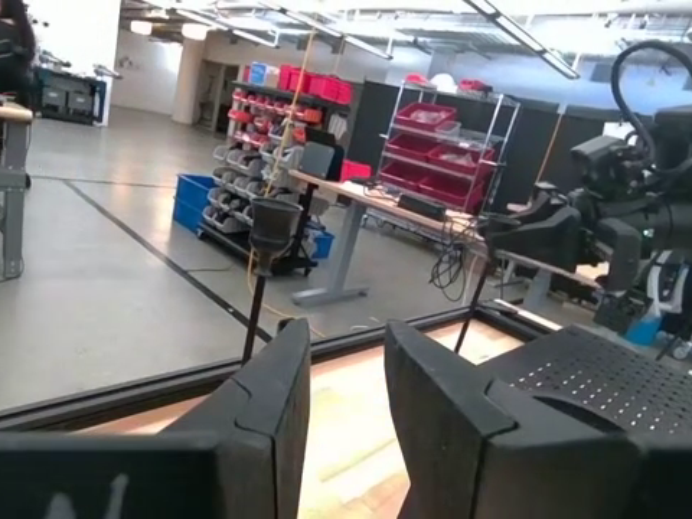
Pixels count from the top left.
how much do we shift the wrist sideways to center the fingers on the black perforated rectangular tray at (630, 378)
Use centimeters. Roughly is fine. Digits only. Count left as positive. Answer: -22
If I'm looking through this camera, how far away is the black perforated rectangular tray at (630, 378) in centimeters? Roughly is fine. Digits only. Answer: 33
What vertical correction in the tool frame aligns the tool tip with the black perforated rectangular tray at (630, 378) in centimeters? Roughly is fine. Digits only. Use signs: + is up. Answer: -13
